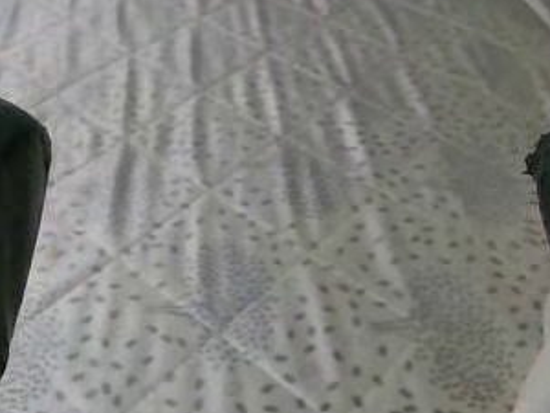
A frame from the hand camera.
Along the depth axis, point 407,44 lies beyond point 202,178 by 163 mm.
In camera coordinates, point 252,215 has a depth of 604 mm.
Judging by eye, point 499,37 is 813 mm from the camera.
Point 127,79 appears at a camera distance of 713 mm.
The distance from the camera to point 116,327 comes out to 524 mm.
